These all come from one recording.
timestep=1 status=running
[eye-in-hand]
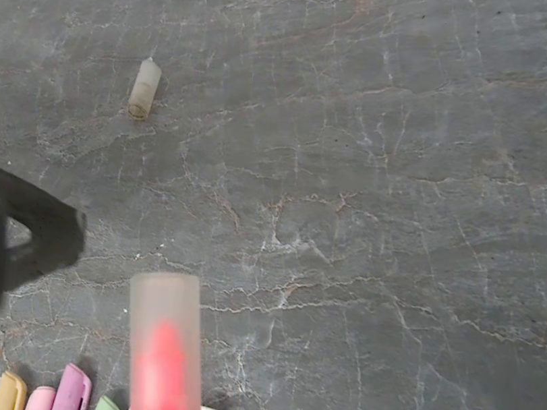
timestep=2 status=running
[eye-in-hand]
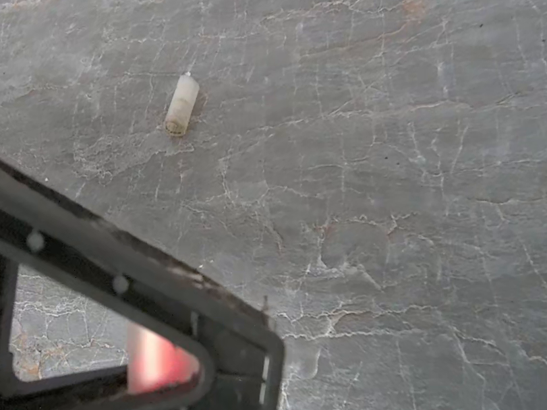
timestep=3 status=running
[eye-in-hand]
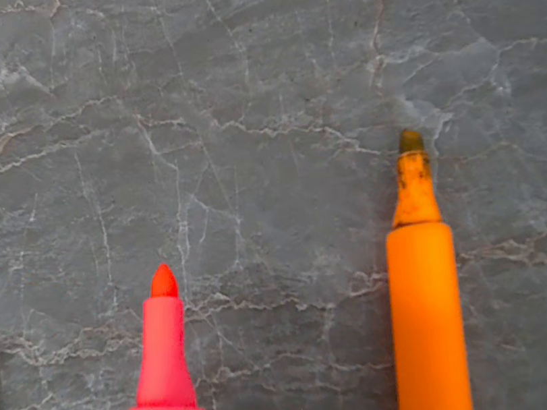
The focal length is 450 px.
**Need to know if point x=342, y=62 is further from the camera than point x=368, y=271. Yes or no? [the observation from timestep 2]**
Yes

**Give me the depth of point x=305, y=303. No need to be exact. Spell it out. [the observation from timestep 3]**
Thirteen centimetres

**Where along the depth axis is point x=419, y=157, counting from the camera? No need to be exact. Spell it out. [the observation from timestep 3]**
Thirteen centimetres

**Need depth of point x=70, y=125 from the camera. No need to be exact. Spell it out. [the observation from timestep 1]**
Thirty-two centimetres

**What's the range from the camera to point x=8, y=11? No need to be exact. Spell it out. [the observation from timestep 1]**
Forty centimetres

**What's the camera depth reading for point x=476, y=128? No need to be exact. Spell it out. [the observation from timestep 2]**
Twenty-six centimetres

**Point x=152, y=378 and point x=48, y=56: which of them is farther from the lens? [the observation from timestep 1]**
Point x=48, y=56

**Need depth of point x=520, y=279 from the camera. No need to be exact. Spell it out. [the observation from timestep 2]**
Twenty-two centimetres

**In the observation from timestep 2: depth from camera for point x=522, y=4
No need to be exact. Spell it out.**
Twenty-nine centimetres

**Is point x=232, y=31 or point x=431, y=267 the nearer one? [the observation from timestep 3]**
Point x=431, y=267

